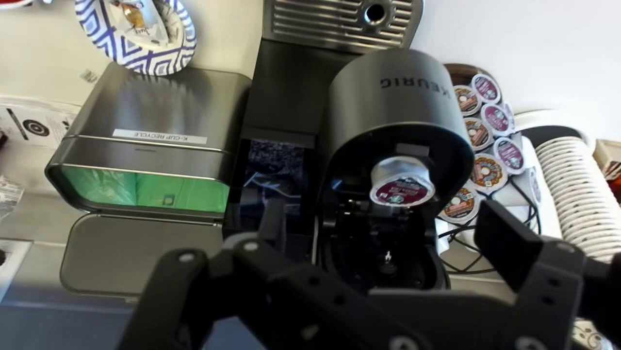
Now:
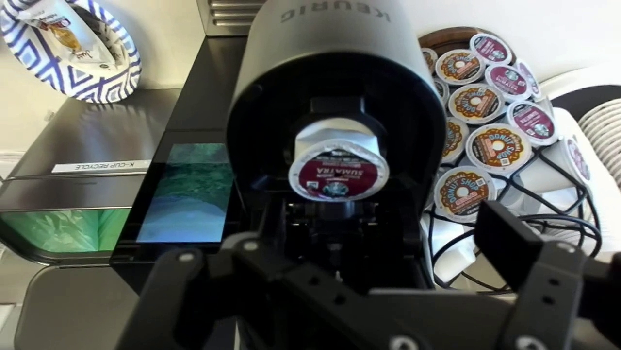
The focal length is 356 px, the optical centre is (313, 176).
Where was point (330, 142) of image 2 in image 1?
[406, 174]
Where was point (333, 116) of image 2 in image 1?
[407, 155]
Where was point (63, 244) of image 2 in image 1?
[105, 196]
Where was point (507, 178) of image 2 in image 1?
[487, 195]
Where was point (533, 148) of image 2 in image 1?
[508, 175]
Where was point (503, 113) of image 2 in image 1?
[490, 145]
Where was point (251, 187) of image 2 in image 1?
[331, 187]
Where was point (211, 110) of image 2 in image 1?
[277, 112]
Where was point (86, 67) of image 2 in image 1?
[137, 39]
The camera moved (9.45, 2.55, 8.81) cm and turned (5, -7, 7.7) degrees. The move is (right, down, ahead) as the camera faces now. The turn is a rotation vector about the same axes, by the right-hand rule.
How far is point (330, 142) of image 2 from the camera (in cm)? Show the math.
In image 1: (406, 174)
Lens distortion: small
Corrected for the turn = (406, 174) rotated by (-5, 7, -7.7) degrees = (455, 190)
Disparity in x = 455 - 330 = 125 px
Pixels from centre = 455 - 313 = 142 px
Depth = (focal length * move right - pixels from centre * move ahead) / disparity = (356 * 9.45 - 142 * 8.81) / 125 = (3364.2 - 1251.02) / 125 = 2113.18 / 125 = 16.9 cm
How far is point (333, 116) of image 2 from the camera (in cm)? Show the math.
In image 1: (407, 155)
Lens distortion: small
Corrected for the turn = (407, 155) rotated by (-5, 7, -7.7) degrees = (453, 170)
Disparity in x = 453 - 333 = 120 px
Pixels from centre = 453 - 313 = 140 px
Depth = (focal length * move right - pixels from centre * move ahead) / disparity = (356 * 9.45 - 140 * 8.81) / 120 = (3364.2 - 1233.4) / 120 = 2130.8 / 120 = 17.8 cm
